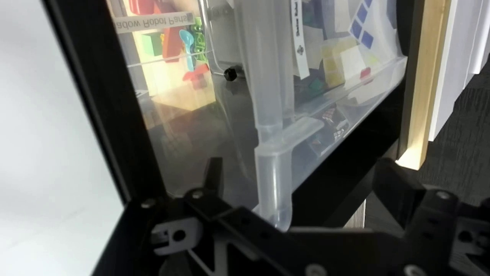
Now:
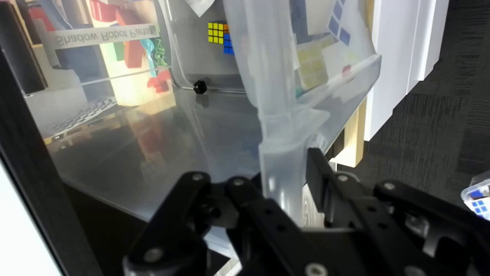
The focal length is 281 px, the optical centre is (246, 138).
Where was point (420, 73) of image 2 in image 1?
[476, 66]
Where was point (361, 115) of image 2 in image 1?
[429, 112]
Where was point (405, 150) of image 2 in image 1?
[445, 148]
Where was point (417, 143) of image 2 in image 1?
[459, 140]
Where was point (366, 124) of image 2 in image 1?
[432, 122]
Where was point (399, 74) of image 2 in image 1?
[462, 67]
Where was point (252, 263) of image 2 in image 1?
on the gripper
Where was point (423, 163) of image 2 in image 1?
[465, 162]
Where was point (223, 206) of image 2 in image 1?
on the gripper
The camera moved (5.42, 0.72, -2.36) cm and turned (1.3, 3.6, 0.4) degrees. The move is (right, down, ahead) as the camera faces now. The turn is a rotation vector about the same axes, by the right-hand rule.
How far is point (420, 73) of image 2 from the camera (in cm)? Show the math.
In image 1: (476, 66)
Lens distortion: small
Corrected for the turn = (476, 66) rotated by (-1.3, -3.6, -0.4) degrees = (446, 75)
Shift in x = 446 - 420 = 26 px
Pixels from centre = 446 - 246 = 200 px
Depth = (focal length × move right - pixels from centre × move ahead) / shift = (281 × 5.42 - 200 × (-2.36)) / 26 = (1523.02 - (-472)) / 26 = 1995.02 / 26 = 76.7 cm
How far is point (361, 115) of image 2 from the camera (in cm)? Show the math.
In image 1: (429, 112)
Lens distortion: small
Corrected for the turn = (429, 112) rotated by (-1.3, -3.6, -0.4) degrees = (404, 118)
Shift in x = 404 - 361 = 43 px
Pixels from centre = 404 - 246 = 158 px
Depth = (focal length × move right - pixels from centre × move ahead) / shift = (281 × 5.42 - 158 × (-2.36)) / 43 = (1523.02 - (-372.88)) / 43 = 1895.9 / 43 = 44.1 cm
